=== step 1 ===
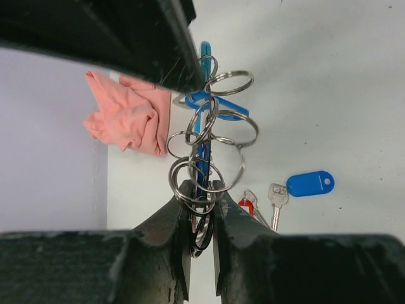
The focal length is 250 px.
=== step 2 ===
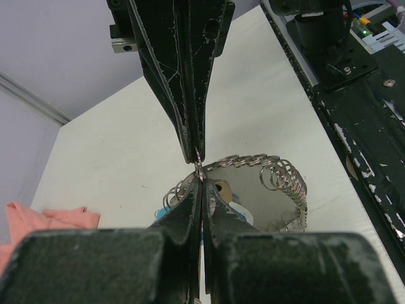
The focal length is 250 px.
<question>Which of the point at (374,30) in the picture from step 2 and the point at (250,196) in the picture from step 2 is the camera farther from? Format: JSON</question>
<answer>{"result": "point at (374,30) in the picture from step 2"}</answer>
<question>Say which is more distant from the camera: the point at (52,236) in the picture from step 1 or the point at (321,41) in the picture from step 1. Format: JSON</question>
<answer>{"result": "point at (321,41) in the picture from step 1"}</answer>
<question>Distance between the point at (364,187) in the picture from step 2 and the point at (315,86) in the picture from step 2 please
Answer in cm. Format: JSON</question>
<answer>{"result_cm": 16.5}</answer>
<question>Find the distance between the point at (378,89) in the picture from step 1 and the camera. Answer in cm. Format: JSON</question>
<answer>{"result_cm": 20.0}</answer>
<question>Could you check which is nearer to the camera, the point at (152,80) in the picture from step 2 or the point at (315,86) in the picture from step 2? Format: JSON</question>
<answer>{"result": "point at (152,80) in the picture from step 2"}</answer>
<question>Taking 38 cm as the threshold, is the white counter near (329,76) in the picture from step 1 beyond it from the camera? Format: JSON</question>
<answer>{"result": false}</answer>
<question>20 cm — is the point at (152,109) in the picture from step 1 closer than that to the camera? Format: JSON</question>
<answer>{"result": false}</answer>
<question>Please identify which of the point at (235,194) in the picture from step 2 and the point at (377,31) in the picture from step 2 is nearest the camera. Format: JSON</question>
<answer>{"result": "point at (235,194) in the picture from step 2"}</answer>
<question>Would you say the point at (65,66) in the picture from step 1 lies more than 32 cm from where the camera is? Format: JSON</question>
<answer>{"result": true}</answer>
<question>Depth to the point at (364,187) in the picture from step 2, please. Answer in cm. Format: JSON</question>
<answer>{"result_cm": 26.3}</answer>
